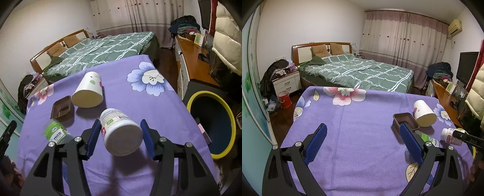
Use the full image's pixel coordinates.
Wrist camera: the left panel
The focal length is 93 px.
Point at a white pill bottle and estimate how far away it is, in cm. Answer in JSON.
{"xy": [119, 131], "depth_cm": 8.8}
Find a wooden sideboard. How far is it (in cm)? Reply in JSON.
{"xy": [192, 60], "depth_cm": 60.7}
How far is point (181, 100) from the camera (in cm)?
18.4
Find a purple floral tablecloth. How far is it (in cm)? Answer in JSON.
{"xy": [136, 96], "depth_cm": 21.9}
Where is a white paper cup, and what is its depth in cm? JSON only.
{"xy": [89, 91], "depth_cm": 19.1}
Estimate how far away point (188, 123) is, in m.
0.141
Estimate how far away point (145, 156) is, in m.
0.126
